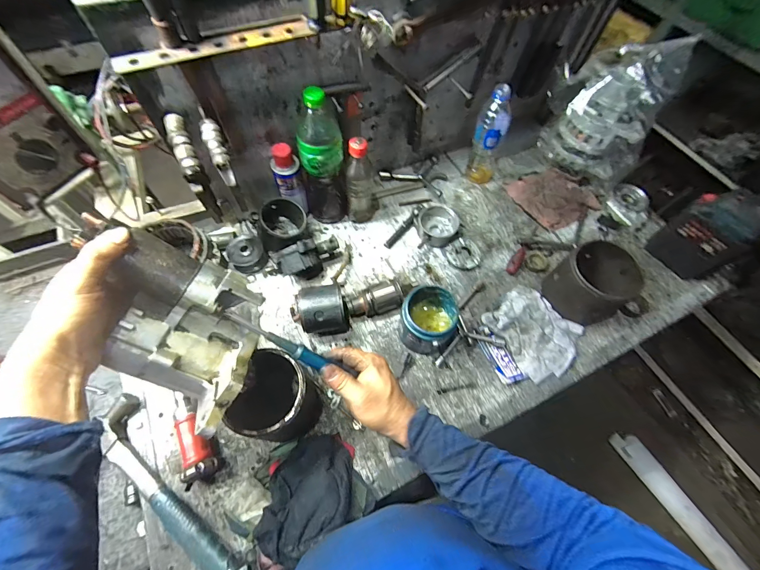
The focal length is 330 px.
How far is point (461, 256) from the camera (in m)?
0.674
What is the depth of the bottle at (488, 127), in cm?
70.7
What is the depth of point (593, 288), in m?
0.551
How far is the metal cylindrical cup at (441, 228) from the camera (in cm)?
69.3
